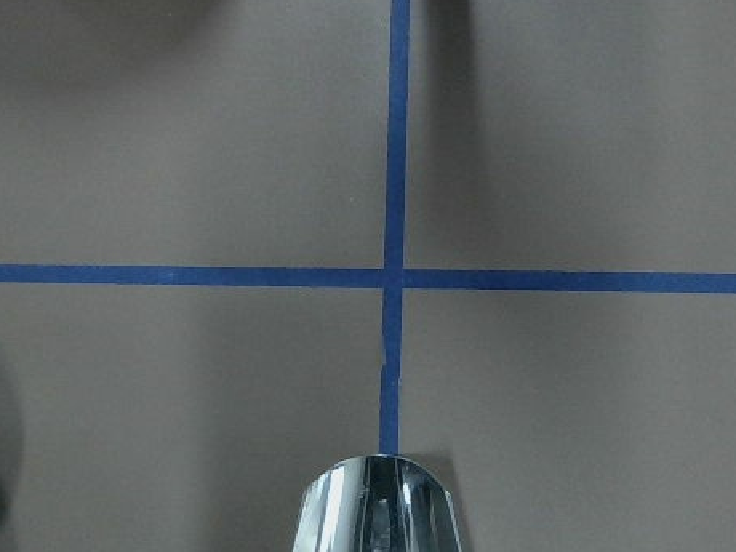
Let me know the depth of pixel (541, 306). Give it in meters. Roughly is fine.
Roughly 0.37 m.
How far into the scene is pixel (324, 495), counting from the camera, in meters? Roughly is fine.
I'd estimate 0.36 m.
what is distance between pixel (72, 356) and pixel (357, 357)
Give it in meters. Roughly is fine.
Straight line: 0.15 m.
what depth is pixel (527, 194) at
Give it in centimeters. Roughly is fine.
Looks like 38 cm.
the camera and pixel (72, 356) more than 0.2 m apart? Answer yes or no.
Yes.
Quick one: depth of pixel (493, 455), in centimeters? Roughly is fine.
Depth: 37 cm.
